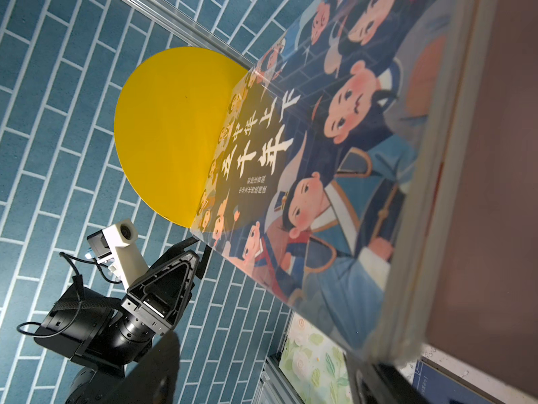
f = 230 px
Looking down the gripper's axis, the fingertips are behind the book at (325,167) by 1.3 inches.
Depth aside, aligning with the book at (325,167) needs a move of 1.2 inches to the right and 2.3 inches up.
